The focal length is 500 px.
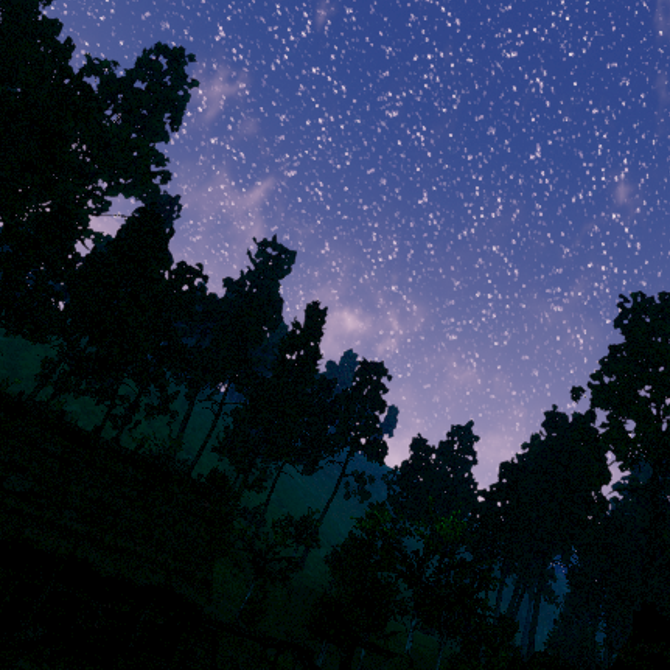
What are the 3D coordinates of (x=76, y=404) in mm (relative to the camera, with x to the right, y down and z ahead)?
(-39939, 10815, 78171)

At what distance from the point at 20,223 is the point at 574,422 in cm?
7504

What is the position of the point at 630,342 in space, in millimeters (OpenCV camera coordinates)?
(38787, 1011, 64964)

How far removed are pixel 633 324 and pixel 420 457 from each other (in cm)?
3612

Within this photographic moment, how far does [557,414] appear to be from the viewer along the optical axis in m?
77.6

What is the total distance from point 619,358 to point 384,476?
36582mm

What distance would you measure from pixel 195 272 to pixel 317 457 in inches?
1187

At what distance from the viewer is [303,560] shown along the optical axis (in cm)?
6680

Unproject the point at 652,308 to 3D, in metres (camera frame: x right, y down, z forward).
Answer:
(44.59, -3.71, 69.31)

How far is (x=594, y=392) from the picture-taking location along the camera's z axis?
64.1 metres

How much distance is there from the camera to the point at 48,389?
78599 mm

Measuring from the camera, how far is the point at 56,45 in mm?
59170

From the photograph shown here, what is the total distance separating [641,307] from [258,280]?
185ft

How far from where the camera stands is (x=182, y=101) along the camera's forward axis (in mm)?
76288

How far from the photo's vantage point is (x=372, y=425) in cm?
7160

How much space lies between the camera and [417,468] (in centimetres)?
7248

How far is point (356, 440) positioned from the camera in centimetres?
6724
